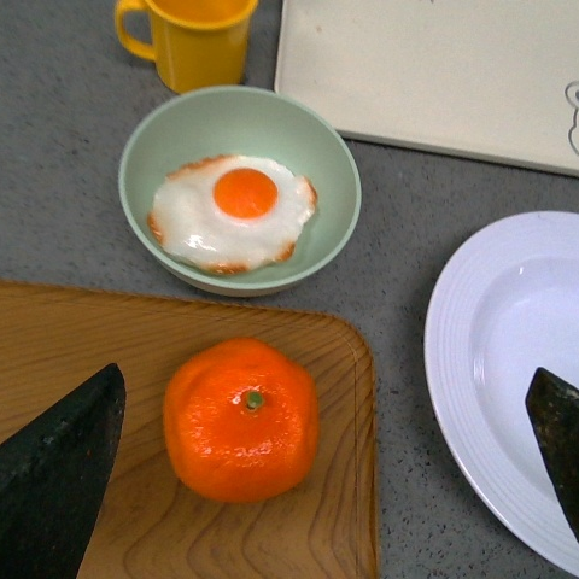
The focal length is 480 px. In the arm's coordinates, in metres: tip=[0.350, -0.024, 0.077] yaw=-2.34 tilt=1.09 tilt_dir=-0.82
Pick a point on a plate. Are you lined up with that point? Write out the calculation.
Plate: at (555, 290)
Spot straight below the gripper: (264, 492)
Error right in the picture ≈ 0.197 m
Error up in the picture ≈ 0.139 m
Picture right, in the arm's axes = (cos(yaw), sin(yaw)) = (cos(-2.34), sin(-2.34)) = (-0.696, -0.718)
Picture up, in the arm's axes = (-sin(yaw), cos(yaw)) = (0.718, -0.696)
Move = error right * picture right + error up * picture up = 0.197 * (-0.696, -0.718) + 0.139 * (0.718, -0.696) = (-0.037, -0.238) m
New position = tip + move = (0.350, -0.024) + (-0.037, -0.238) = (0.313, -0.262) m
Length of the move = sqrt((-0.037)^2 + (-0.238)^2) = 0.241 m
Lined up (within 0.02 m)? 0.241 >= 0.02, so no
